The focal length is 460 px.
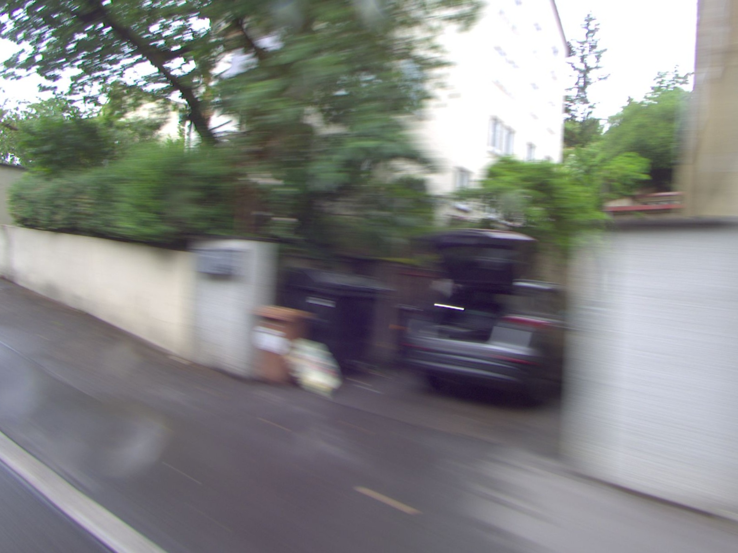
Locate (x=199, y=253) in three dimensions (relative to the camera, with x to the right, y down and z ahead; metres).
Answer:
(-2.14, -0.28, 5.97)

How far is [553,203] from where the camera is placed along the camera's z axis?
11.9 metres

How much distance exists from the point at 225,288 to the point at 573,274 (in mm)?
14435

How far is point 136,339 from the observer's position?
7.09 m

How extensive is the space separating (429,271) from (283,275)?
9.23 feet

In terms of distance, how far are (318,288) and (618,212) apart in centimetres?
1913

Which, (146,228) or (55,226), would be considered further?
(55,226)

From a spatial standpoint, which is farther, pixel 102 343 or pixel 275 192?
pixel 102 343

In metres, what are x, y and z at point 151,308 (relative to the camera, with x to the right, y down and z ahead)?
(-3.15, 0.46, 6.85)

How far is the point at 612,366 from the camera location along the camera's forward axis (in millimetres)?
3277

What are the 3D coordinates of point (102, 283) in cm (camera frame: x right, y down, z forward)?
(-453, 12, 810)

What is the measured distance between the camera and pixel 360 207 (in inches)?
280

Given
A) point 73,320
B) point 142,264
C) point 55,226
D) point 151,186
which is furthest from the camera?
point 55,226

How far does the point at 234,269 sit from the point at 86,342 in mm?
2653

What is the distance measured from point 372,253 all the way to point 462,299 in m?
2.08

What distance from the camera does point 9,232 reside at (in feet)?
40.6

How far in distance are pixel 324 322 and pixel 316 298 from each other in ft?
1.02

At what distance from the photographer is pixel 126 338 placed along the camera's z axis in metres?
7.06

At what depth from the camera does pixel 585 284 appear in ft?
59.0

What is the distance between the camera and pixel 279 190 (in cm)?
700

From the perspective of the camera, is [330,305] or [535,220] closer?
[330,305]

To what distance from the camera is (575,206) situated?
473 inches

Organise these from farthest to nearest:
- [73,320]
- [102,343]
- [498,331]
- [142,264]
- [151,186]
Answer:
1. [73,320]
2. [142,264]
3. [102,343]
4. [151,186]
5. [498,331]
